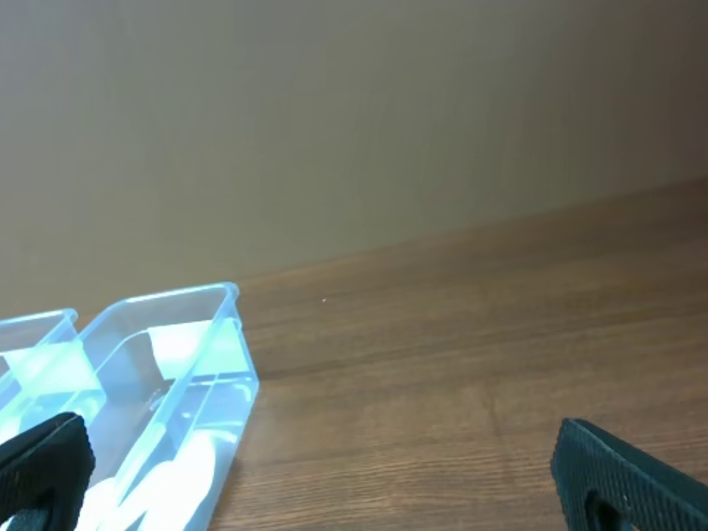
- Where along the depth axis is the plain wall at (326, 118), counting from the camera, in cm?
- Estimated at 55.5 centimetres.
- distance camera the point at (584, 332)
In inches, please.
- It's about 15.8 inches away.
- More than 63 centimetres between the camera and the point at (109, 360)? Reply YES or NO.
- NO
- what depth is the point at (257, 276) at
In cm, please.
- Looks like 64.2 centimetres.
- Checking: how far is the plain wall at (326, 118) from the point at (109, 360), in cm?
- Just about 34.7 centimetres.
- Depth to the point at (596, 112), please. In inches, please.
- I'd estimate 22.4 inches.
